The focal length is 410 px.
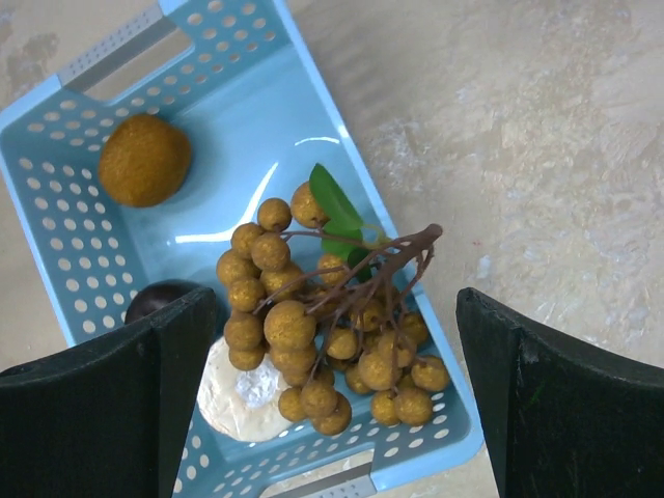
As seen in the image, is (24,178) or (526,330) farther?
(24,178)

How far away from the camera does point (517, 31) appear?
0.265 m

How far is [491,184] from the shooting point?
0.889ft

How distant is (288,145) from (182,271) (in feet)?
0.424

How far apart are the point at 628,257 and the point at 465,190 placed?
0.357 ft

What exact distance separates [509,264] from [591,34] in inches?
6.05

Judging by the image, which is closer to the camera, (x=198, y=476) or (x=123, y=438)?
(x=123, y=438)

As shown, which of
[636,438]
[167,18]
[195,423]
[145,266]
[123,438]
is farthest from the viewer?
[145,266]

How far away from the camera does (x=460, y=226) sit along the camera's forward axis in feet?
0.906

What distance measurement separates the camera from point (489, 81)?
0.270m

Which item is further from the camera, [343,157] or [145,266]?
[145,266]

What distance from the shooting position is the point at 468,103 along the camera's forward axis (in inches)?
10.75

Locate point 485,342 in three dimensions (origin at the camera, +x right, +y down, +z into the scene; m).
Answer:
(0.044, 0.027, 0.123)

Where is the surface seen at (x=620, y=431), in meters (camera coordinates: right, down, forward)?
(0.045, 0.028, 0.063)

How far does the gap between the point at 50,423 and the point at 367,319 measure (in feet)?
0.606

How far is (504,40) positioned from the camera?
267mm

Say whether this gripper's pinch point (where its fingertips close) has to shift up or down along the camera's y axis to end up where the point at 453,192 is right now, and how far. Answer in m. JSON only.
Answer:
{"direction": "up", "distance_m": 0.058}

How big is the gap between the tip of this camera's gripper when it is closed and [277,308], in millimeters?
74

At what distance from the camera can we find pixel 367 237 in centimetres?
26.8

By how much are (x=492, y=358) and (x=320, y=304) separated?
0.110 meters

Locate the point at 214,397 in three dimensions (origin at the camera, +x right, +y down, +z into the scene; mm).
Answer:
(-79, 91, 258)

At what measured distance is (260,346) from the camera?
0.242 m

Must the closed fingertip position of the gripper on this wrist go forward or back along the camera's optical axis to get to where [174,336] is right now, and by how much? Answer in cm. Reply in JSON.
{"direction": "back", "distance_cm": 3.7}

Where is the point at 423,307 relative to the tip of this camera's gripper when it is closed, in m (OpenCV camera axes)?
(0.043, 0.010, 0.052)

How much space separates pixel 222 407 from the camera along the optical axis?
26.0 centimetres

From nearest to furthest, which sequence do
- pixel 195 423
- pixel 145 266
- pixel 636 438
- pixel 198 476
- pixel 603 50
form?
pixel 636 438 → pixel 603 50 → pixel 198 476 → pixel 195 423 → pixel 145 266

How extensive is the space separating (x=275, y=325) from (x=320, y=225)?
0.193 ft
